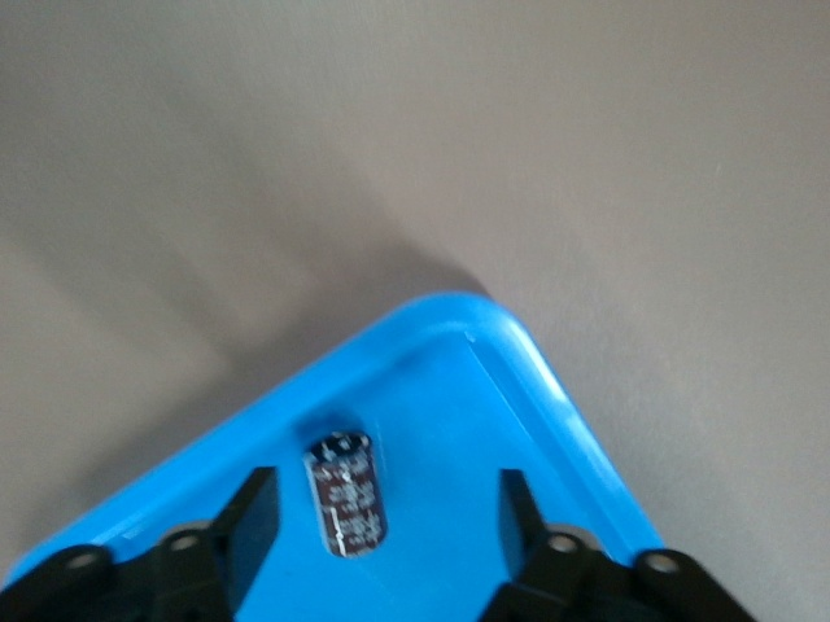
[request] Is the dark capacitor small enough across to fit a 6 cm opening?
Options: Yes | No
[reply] Yes
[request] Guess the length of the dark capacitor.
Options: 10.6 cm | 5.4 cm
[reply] 5.4 cm
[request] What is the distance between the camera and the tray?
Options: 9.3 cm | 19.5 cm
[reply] 19.5 cm
